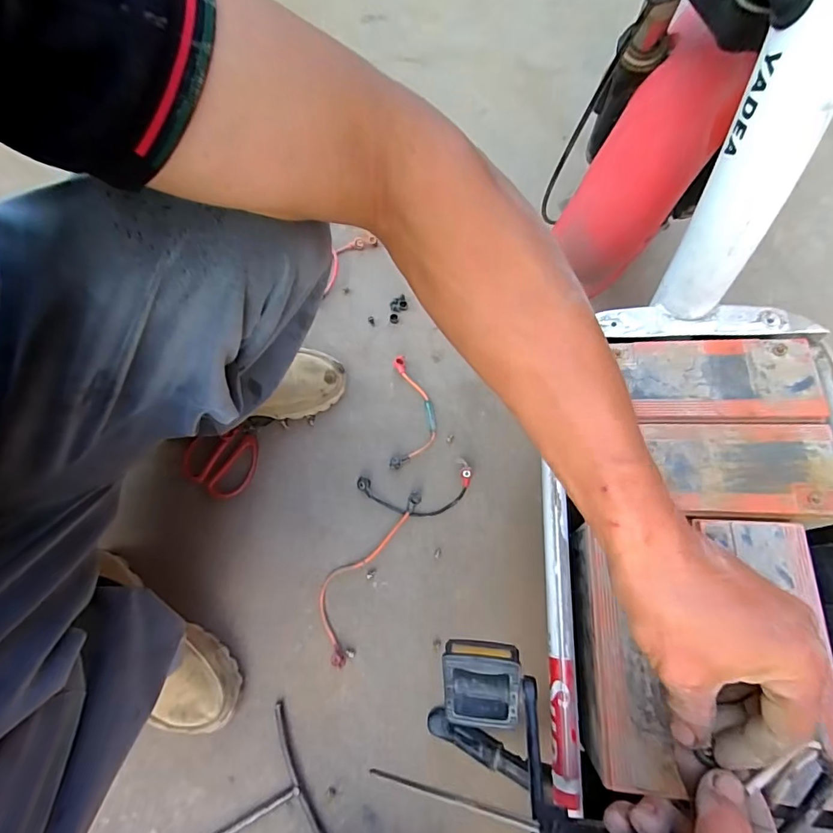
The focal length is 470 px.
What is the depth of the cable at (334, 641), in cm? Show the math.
Endpoints: (413, 495), (337, 668)
Actual size ≈ 25.0 cm
Size in pixels = √((413 - 337)² + (668 - 495)²) = 189 px
Depth = focal length · actual size / size in pixels = 470 · 25.0 / 189 = 62.2 cm
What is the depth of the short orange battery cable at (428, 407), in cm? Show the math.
Endpoints: (398, 355), (395, 470)
Actual size ≈ 17.0 cm
Size in pixels = √((398 - 395)² + (470 - 355)²) = 115 px
Depth = focal length · actual size / size in pixels = 470 · 17.0 / 115 = 69.5 cm
